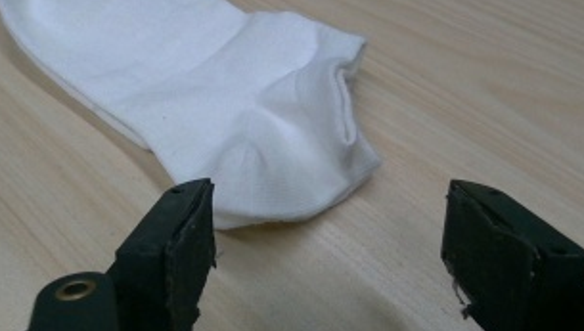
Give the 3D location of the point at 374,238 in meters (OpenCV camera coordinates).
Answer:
(0.027, 0.024, 0.136)

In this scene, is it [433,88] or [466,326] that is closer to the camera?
[466,326]

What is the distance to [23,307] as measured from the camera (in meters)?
0.12

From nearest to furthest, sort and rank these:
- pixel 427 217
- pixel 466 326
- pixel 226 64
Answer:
1. pixel 466 326
2. pixel 427 217
3. pixel 226 64

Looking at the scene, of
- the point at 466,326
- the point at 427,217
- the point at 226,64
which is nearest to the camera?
the point at 466,326

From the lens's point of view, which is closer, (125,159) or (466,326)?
(466,326)

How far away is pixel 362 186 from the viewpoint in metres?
0.15

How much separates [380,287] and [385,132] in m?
0.06

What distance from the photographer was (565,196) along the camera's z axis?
149 millimetres

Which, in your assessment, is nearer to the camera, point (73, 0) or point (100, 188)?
point (100, 188)

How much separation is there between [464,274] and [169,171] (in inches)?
3.93

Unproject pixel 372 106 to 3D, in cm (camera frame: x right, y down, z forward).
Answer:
(3.3, -2.4, 17.1)

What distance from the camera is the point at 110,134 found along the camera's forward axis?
6.16 inches

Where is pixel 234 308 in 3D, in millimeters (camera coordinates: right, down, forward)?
(-17, 43, 121)

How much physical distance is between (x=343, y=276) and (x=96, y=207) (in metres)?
0.09

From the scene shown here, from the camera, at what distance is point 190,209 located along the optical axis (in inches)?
3.16

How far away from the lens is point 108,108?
15.9 cm

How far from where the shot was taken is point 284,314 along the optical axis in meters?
0.12

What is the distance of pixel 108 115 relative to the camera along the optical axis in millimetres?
159

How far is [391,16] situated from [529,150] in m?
0.09

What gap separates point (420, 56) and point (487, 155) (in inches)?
2.27

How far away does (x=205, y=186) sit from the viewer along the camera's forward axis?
9.0cm

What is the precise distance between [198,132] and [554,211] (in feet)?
0.43
